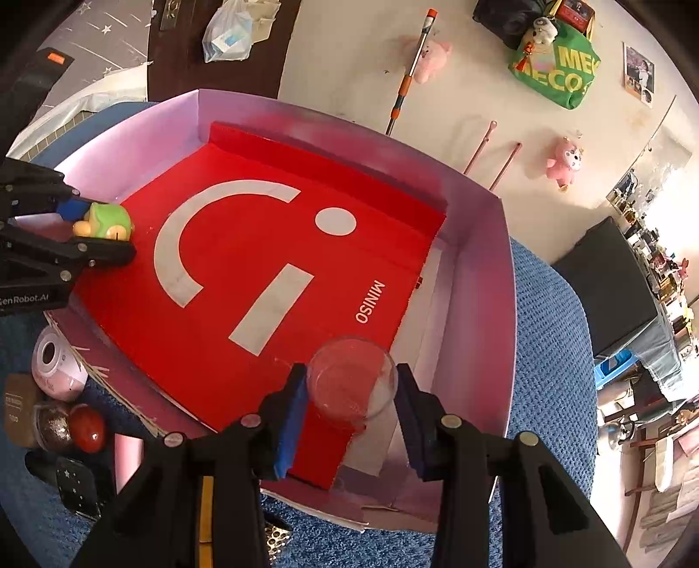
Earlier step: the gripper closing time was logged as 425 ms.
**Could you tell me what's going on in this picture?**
Black robot grippers hold a clear round item and a small green and yellow object over an open box on a blue textured surface, with small items beside it and a cluttered room behind.

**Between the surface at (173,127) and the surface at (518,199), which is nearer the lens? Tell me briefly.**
Should be the surface at (173,127).

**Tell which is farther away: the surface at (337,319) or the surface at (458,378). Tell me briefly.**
It would be the surface at (337,319).

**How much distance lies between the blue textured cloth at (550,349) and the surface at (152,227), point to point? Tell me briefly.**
About 14.5 inches, straight-line.

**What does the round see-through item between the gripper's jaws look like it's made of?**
Clear plastic

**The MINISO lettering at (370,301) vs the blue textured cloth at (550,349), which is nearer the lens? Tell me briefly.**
Pretty sure it's the MINISO lettering.

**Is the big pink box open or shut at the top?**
The pink box is open at the top.

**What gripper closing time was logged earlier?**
The logged gripper closing time was 425 ms.

